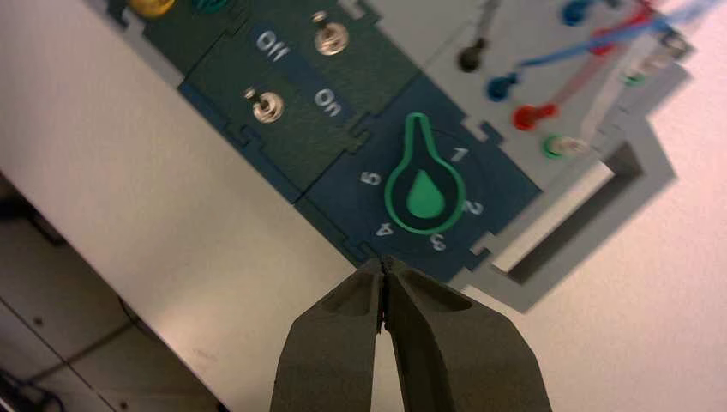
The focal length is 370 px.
Depth to the knob located at (423, 182), please. Give it in centimetres. Leave out the unit. Answer: 19.5
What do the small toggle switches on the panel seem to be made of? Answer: They seem to be made of shiny metal.
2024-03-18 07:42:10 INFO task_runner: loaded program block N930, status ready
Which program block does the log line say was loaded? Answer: The log line says program block N930 was loaded.
Which of these is closer to the viewer: the spot at pixel (460, 248) or the spot at pixel (533, 396)? Answer: spot at pixel (533, 396)
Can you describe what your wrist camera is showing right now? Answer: I see a grey task board with dark panels lying at an angle on a pale surface, with toggle switches, a numbered dial and coloured plugs with cables. My dark gripper fingers are at the bottom edge, and a tiled floor shows at the lower left.
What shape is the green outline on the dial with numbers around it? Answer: It is a teardrop shape, with a rounded body that narrows to a long tip.
